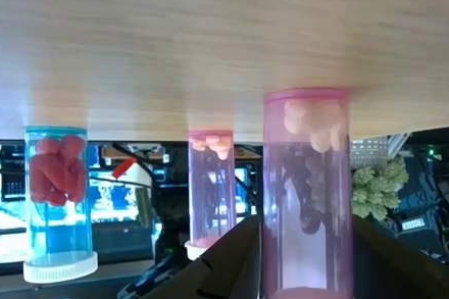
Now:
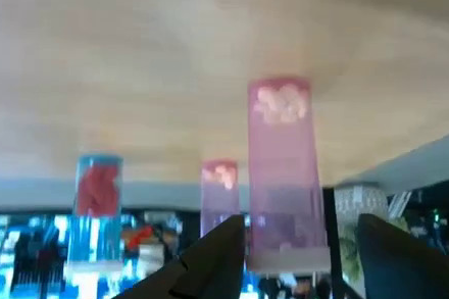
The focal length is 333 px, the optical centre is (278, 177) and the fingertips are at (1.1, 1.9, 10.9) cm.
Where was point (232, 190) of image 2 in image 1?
[226, 160]
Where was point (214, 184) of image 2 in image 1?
[204, 153]
